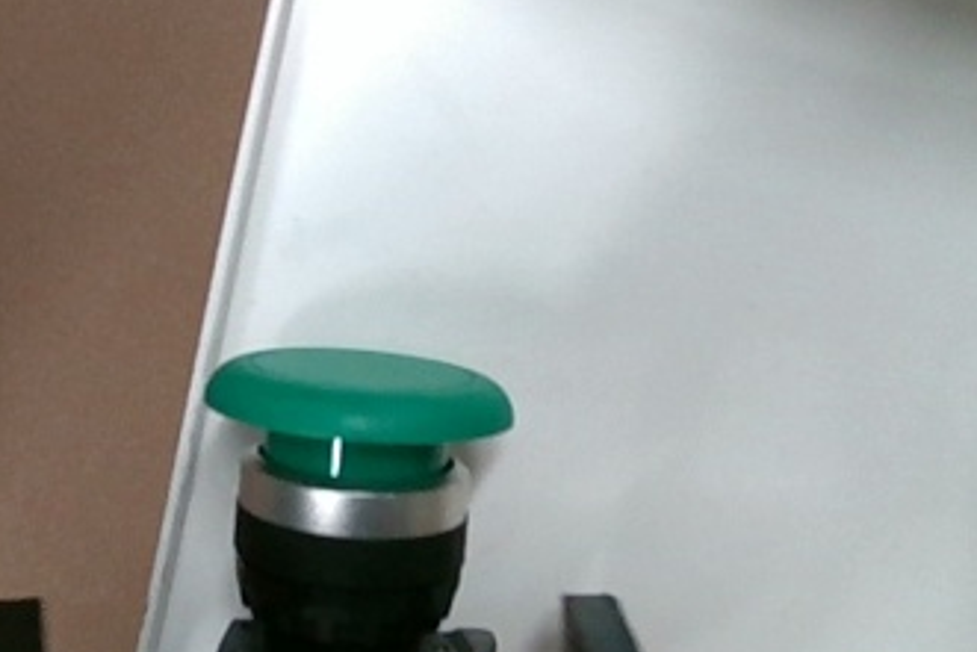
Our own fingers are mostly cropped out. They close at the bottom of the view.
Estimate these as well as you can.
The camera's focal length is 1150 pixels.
> Going 6 centimetres along the direction the fingers point: short of the open drawer @ (845, 193) still?
[a] Yes [b] No
b
> What's the fingertip-to-target distance if the target is the button @ (346, 647)?
[a] 2 centimetres [b] 6 centimetres [c] 4 centimetres [d] 11 centimetres
a
> For the open drawer @ (845, 193), what's the left/right correction for the gripper?
[a] right: 9 centimetres [b] left: 9 centimetres
a
